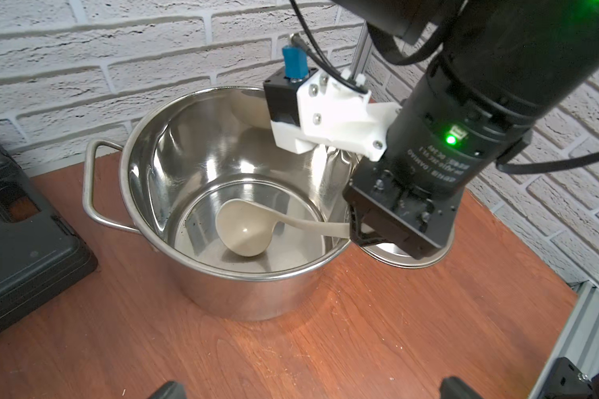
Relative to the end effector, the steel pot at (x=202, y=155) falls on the left.
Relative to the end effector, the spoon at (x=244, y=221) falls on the left.
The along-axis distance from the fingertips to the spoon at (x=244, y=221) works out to 330 mm.
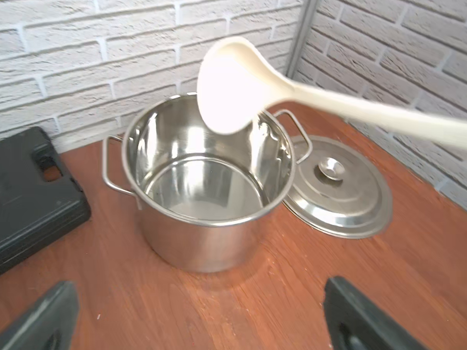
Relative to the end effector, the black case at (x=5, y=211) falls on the left.
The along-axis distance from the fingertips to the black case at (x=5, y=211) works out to 258 mm.
